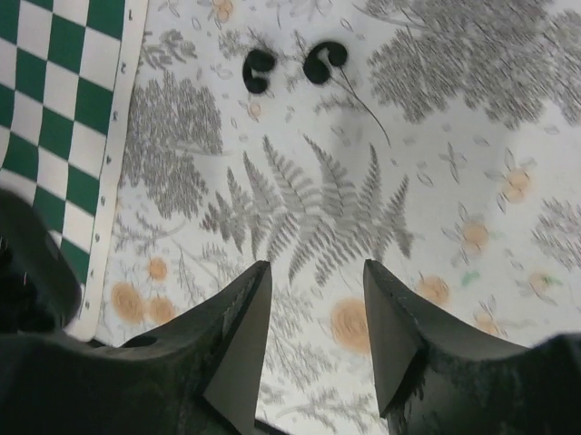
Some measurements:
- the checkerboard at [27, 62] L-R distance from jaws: Left by 0.24 m
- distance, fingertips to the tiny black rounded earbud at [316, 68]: 0.13 m
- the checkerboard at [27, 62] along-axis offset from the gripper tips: 0.23 m
